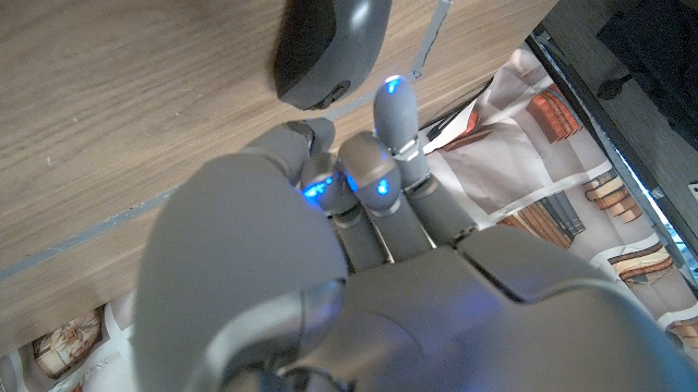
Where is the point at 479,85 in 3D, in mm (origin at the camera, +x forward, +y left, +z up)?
(441, -246, 196)

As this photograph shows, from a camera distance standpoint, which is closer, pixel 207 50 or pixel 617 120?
pixel 207 50

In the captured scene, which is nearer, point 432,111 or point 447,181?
point 432,111

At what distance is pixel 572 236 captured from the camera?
0.49 metres

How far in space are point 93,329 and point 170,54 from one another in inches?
24.45

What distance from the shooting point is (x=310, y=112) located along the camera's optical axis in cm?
25.5

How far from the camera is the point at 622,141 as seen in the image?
120.3 cm

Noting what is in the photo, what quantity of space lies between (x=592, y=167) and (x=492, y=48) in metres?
0.35

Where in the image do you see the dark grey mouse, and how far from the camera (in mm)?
(326, 44), 143 mm

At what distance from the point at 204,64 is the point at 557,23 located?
6.010ft

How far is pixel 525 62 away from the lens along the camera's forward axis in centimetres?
51.0

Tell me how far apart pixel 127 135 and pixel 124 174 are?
0.05 meters

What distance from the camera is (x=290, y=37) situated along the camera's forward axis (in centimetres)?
15.3

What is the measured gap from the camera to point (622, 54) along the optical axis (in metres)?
1.03

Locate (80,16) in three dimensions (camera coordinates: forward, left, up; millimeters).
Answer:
(105, 114, 74)

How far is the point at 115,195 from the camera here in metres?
0.22

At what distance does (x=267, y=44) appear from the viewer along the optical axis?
16.0 centimetres

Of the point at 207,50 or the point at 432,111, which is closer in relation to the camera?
the point at 207,50
